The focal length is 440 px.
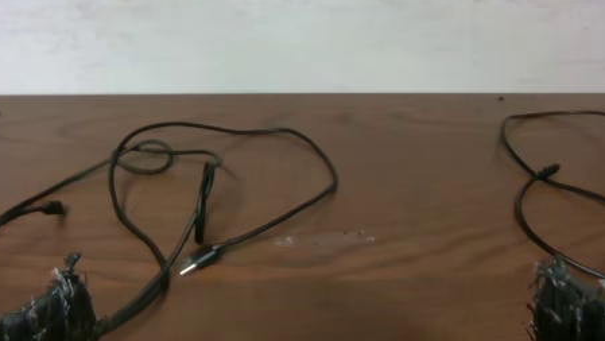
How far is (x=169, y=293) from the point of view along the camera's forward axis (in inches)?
12.31

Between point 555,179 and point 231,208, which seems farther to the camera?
point 555,179

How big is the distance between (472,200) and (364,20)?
0.947 ft

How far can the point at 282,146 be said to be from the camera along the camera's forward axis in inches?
19.39

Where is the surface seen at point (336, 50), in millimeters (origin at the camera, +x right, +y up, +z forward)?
(46, 164, 593)

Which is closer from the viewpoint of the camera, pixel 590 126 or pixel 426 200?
pixel 426 200

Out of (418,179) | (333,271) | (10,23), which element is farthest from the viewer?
(10,23)

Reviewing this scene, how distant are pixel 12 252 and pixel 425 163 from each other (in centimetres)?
38.6

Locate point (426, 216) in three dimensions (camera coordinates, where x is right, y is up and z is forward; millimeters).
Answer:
(111, -41, 392)

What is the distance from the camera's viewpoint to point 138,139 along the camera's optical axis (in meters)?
0.497

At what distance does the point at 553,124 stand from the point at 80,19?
618mm

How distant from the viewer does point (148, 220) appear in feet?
1.241

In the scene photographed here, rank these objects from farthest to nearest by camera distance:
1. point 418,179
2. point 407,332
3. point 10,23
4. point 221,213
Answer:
point 10,23
point 418,179
point 221,213
point 407,332

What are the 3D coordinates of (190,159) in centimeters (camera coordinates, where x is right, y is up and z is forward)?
(-11.8, 1.2, 46.3)

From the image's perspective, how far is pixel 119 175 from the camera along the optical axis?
0.435m

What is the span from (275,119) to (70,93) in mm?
294

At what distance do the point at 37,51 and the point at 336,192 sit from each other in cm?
44.3

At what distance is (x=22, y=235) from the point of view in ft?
1.179

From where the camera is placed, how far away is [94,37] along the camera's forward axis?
0.563 m

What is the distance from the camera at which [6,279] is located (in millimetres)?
319

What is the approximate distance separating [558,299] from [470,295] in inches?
9.93

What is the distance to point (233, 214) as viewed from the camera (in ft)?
1.272

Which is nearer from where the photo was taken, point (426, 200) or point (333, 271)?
point (333, 271)
